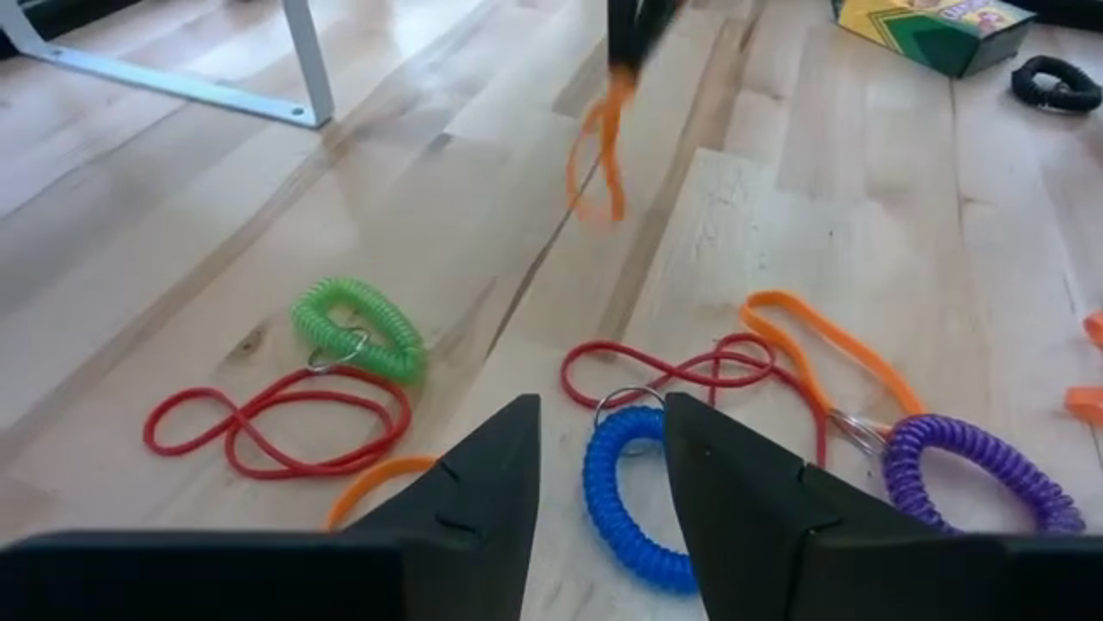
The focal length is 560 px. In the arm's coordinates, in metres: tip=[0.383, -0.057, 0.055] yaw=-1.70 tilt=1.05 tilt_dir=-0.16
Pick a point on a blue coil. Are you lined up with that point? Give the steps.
Blue coil: pixel (629, 492)
Spot straight below the gripper: (577, 539)
Offset right in the image ≈ 0.016 m
Offset up in the image ≈ 0.014 m
Image right, in the arm's axes = (cos(yaw), sin(yaw)) = (cos(-1.70), sin(-1.70)) = (-0.129, -0.992)
Image up, in the arm's axes = (-sin(yaw), cos(yaw)) = (0.992, -0.129)
Move = offset right · image right + offset up · image up = 0.016 · (-0.129, -0.992) + 0.014 · (0.992, -0.129) = (0.012, -0.018) m
Target = tip + move = (0.383, -0.057) + (0.012, -0.018) = (0.395, -0.075) m
Distance to move = √(0.012² + (-0.018)²) = 0.022 m
Lined up (within 0.02 m)? 0.022 ≥ 0.02, so no
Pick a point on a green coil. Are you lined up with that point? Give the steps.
Green coil: pixel (359, 328)
Spot straight below the gripper: (577, 539)
Offset right in the image ≈ -0.080 m
Offset up in the image ≈ 0.075 m
Image right, in the arm's axes = (cos(yaw), sin(yaw)) = (cos(-1.70), sin(-1.70)) = (-0.129, -0.992)
Image up, in the arm's axes = (-sin(yaw), cos(yaw)) = (0.992, -0.129)
Move = offset right · image right + offset up · image up = -0.080 · (-0.129, -0.992) + 0.075 · (0.992, -0.129) = (0.085, 0.070) m
Target = tip + move = (0.383, -0.057) + (0.085, 0.070) = (0.468, 0.013) m
Distance to move = √(0.085² + 0.070²) = 0.110 m
Lined up (within 0.02 m)? 0.110 ≥ 0.02, so no
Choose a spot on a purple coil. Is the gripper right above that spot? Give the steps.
Purple coil: pixel (974, 475)
Spot straight below the gripper: (577, 539)
Offset right in the image ≈ 0.130 m
Offset up in the image ≈ 0.021 m
Image right, in the arm's axes = (cos(yaw), sin(yaw)) = (cos(-1.70), sin(-1.70)) = (-0.129, -0.992)
Image up, in the arm's axes = (-sin(yaw), cos(yaw)) = (0.992, -0.129)
Move = offset right · image right + offset up · image up = 0.130 · (-0.129, -0.992) + 0.021 · (0.992, -0.129) = (0.004, -0.132) m
Target = tip + move = (0.383, -0.057) + (0.004, -0.132) = (0.387, -0.189) m
Distance to move = √(0.004² + (-0.132)²) = 0.132 m
Lined up (within 0.02 m)? 0.132 ≥ 0.02, so no
